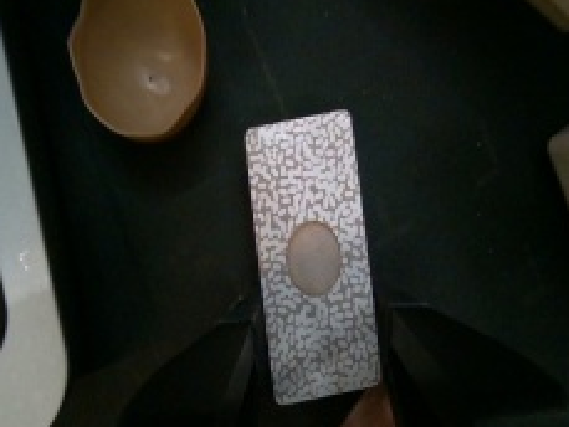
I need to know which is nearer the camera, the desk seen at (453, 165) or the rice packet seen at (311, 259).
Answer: rice packet
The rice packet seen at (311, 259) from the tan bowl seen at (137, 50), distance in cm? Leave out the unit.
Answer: 8.4
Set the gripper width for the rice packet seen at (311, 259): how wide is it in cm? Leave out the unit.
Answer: 3.4
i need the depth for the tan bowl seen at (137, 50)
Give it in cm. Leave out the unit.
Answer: 13.8
